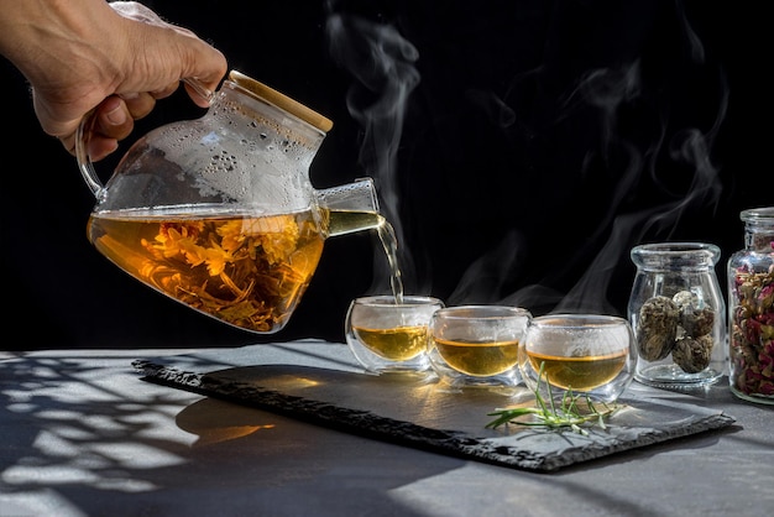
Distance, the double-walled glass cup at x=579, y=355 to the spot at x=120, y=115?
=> Approx. 320mm.
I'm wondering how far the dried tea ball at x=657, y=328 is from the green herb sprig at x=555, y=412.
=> Approx. 134mm.
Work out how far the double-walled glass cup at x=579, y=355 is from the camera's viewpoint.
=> Approx. 939mm.
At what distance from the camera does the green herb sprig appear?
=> Approx. 915mm.
